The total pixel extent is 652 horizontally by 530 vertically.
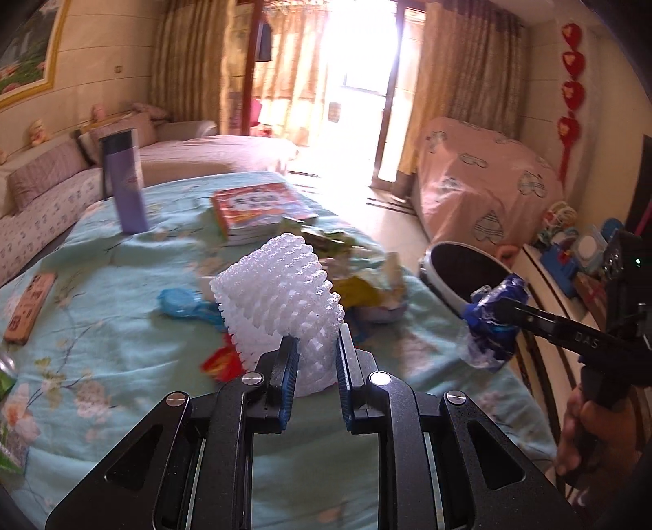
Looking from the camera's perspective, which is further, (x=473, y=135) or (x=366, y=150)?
(x=366, y=150)

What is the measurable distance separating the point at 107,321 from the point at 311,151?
11.476 ft

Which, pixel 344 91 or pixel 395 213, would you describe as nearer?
pixel 395 213

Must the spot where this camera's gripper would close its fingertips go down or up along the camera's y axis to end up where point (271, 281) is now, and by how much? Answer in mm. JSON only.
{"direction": "up", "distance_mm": 28}

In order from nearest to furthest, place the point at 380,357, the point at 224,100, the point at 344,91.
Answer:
1. the point at 380,357
2. the point at 224,100
3. the point at 344,91

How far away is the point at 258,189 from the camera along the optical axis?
1.657ft

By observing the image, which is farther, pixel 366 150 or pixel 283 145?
pixel 366 150

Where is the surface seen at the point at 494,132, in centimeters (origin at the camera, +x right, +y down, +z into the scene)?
(143.1, -106.8, 138.6)

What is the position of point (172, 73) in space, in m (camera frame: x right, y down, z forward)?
(-1.466, -2.022, 1.712)

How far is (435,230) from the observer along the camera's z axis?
49.73 inches

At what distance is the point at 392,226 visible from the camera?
5.526 feet

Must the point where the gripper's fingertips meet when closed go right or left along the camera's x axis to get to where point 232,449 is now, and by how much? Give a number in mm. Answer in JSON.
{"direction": "left", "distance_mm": 19}

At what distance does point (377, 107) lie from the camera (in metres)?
2.867

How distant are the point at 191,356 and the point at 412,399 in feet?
0.748

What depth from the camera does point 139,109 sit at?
1676 millimetres

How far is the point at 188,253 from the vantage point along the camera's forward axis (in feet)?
1.160

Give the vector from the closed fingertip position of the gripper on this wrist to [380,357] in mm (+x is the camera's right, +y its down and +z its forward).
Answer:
(71, 61, 121)

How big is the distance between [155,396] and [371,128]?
3.628 meters

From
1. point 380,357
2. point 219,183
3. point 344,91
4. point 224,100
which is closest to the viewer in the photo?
point 380,357

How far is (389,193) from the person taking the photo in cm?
224.8

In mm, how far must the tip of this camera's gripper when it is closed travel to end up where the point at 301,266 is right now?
37

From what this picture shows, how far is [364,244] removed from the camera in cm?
41.9

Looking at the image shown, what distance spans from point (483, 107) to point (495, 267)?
2020 millimetres

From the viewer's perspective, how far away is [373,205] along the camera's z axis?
195.2cm

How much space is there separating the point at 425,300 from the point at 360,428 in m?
0.289

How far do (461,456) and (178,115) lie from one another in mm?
2942

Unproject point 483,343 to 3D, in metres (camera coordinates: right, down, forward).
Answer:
(0.133, 0.060, 0.158)
